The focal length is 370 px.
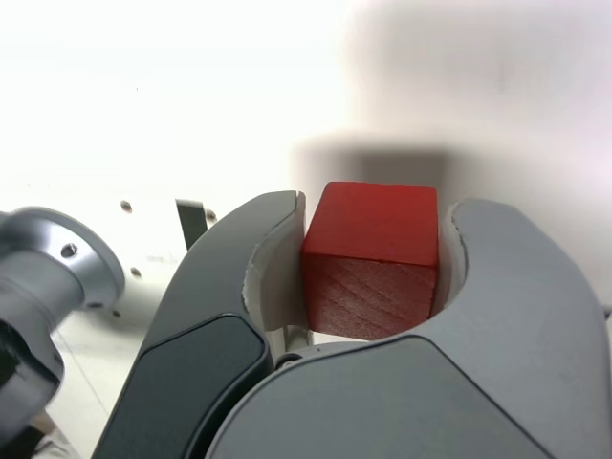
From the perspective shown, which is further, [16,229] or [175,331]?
[16,229]

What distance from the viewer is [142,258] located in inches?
11.53

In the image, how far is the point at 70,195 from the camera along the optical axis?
0.269m

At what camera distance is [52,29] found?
0.200 metres

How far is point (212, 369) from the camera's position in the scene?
65 mm

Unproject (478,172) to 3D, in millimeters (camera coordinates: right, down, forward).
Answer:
(94, -31, 200)

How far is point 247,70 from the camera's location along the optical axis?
192 mm

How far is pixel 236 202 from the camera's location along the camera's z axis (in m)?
0.243

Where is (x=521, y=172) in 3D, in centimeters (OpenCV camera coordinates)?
(11.5, -3.0, 19.5)

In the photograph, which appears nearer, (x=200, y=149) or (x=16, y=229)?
(x=200, y=149)

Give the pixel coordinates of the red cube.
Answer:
(372, 257)

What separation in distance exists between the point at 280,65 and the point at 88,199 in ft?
0.576

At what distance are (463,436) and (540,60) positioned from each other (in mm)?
177

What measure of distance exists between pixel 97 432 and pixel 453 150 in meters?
0.610

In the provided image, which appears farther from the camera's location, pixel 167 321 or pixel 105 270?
pixel 105 270

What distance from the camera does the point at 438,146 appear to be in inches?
7.70

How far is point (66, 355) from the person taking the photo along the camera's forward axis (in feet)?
1.355
